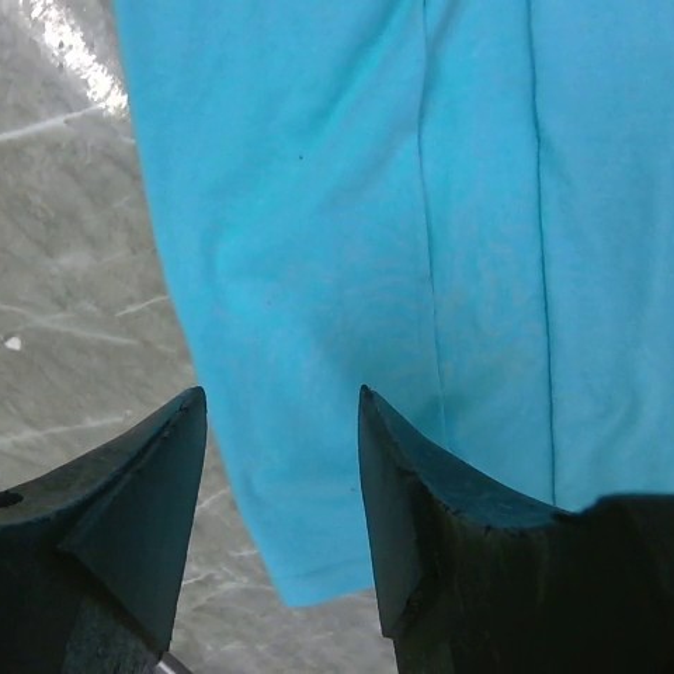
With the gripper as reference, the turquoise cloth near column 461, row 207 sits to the right.
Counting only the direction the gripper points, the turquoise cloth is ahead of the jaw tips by 88 mm.
